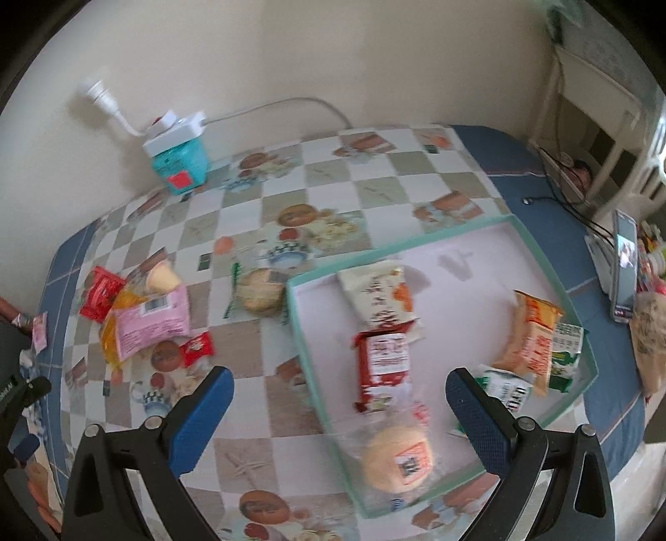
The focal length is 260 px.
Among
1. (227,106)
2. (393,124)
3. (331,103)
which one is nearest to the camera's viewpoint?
(227,106)

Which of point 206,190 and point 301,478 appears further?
point 206,190

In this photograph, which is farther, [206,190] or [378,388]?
[206,190]

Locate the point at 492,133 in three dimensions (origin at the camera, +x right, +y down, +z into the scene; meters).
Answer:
(0.331, -0.342, 0.393)

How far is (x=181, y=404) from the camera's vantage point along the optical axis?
71mm

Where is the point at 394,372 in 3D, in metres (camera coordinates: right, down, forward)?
(0.045, 0.062, 0.192)

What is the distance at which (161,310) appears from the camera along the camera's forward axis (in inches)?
9.11

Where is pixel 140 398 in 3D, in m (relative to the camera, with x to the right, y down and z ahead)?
(-0.240, 0.128, 0.223)

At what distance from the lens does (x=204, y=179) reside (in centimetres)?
37.6

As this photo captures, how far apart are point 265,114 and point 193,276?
0.298m

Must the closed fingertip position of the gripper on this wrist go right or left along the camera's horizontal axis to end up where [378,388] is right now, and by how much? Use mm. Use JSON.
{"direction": "right", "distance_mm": 31}

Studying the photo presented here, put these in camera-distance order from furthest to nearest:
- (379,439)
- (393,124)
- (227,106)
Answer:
(393,124) > (227,106) > (379,439)

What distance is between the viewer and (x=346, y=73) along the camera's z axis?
305 millimetres

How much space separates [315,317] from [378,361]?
0.083 m

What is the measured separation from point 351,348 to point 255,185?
0.282 metres

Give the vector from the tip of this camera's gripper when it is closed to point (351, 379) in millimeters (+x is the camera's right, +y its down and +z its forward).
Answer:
(11, 42, 92)

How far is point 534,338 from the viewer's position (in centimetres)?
18.0

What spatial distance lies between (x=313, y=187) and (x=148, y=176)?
36.8 cm

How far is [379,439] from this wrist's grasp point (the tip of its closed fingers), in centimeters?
7.6

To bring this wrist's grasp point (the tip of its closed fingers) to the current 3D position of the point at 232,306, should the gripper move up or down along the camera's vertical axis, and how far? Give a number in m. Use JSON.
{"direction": "up", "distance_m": 0.022}

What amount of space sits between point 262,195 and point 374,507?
39.2 centimetres

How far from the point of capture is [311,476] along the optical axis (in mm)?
186

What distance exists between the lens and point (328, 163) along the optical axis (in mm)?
358

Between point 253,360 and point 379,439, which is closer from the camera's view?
point 379,439

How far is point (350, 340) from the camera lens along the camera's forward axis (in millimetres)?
238

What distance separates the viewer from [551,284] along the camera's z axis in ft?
0.738

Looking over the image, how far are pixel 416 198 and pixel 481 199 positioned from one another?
10.1 cm
